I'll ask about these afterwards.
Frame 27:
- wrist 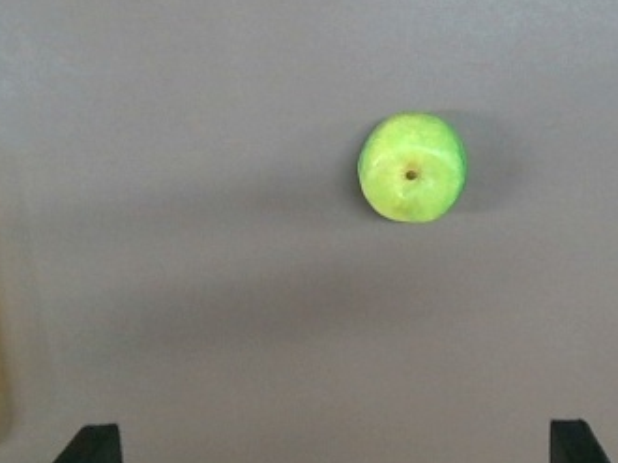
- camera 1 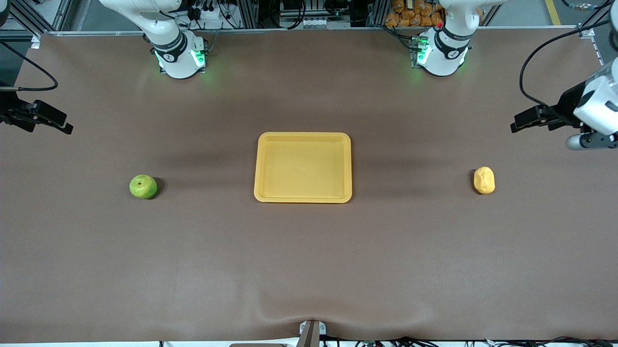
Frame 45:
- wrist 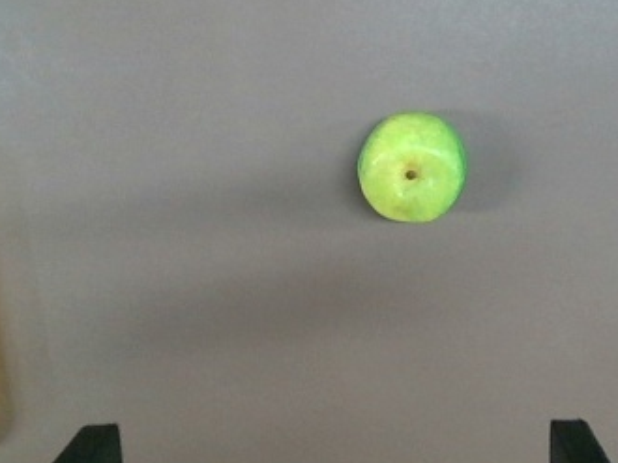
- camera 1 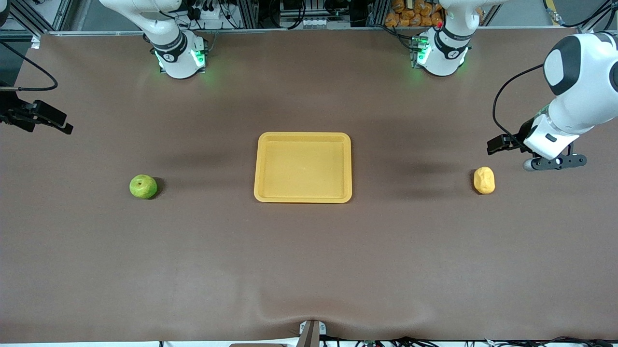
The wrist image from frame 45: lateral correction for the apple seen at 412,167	Right.
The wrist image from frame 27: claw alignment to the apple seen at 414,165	3.5 centimetres to the right and 2.3 centimetres up.
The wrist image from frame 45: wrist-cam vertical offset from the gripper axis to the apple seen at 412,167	2.2 centimetres up.
